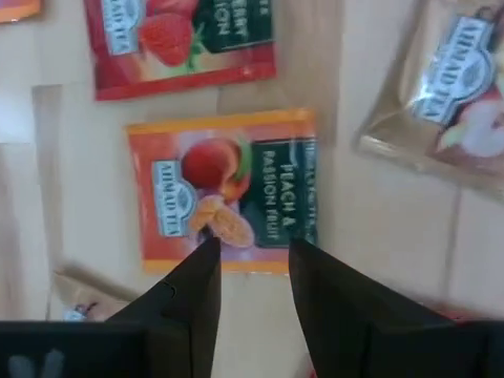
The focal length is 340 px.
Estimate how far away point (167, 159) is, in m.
0.142
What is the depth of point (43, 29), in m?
0.148
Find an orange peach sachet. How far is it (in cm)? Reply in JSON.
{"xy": [224, 189], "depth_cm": 13.7}
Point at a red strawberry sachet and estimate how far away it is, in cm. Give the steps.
Position in the image: (183, 44)
Edges: (93, 50), (272, 36)
Size in the image = √((272 − 93)² + (50 − 36)²) = 180 px
Real size ≈ 7.3 cm
Depth = focal length × real size ÷ size in the image = 340 × 7.3 ÷ 180 = 13.8 cm
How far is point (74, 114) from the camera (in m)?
0.151
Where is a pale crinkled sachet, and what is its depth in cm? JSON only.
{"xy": [474, 105], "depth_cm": 10.9}
